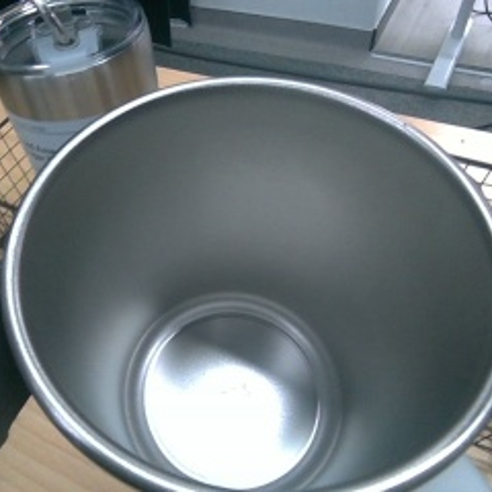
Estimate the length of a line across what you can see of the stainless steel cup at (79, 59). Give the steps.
True size: about 8.3 cm
Edge pixels: (0, 99), (146, 26)
Apparent size = sqrt((146 - 0)^2 + (99 - 26)^2) = 163 px
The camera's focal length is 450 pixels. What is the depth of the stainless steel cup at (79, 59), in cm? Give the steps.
Distance from the camera = focal length * true size / apparent size = 450 * 8.3 / 163 = 22.9 cm
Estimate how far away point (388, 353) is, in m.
0.092
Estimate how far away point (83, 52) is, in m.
0.219
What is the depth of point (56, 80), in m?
0.209
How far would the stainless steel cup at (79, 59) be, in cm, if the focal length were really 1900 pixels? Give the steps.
Distance from the camera = focal length * true size / apparent size = 1900 * 8.3 / 163 = 96.7 cm
